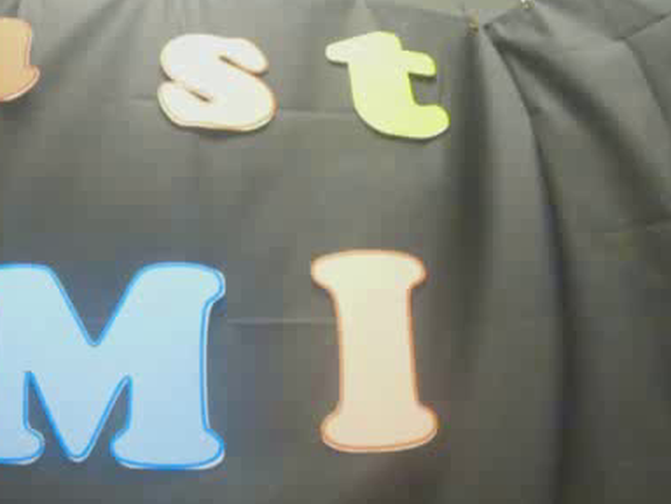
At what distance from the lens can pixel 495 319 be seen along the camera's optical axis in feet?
2.960

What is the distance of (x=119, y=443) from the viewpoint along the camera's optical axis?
2.137ft

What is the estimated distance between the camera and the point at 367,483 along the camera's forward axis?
75.3 centimetres

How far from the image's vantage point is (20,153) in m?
0.759

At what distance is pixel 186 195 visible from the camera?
32.30 inches

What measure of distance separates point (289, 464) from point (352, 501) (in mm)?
116

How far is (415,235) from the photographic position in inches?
36.53

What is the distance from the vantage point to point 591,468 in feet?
2.655

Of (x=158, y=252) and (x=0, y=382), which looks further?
(x=158, y=252)

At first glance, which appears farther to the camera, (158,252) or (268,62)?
(268,62)

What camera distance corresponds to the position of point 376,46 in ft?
3.493

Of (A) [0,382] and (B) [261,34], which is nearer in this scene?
(A) [0,382]

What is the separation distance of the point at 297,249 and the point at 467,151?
417mm

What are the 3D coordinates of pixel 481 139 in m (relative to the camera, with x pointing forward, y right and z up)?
(1.031, 0.289, 0.245)

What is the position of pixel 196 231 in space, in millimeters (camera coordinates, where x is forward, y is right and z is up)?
(804, -200, 34)

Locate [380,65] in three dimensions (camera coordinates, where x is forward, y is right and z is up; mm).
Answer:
(1044, 114, 405)

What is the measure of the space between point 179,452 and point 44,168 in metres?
0.518

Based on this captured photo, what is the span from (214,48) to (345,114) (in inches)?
10.26

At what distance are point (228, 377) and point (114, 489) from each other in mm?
233

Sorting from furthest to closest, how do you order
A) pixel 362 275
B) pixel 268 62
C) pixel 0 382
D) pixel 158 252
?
pixel 268 62
pixel 362 275
pixel 158 252
pixel 0 382

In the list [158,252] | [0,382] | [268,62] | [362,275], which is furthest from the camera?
[268,62]

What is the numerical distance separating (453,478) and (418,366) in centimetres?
20.1

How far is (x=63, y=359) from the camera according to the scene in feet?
2.189
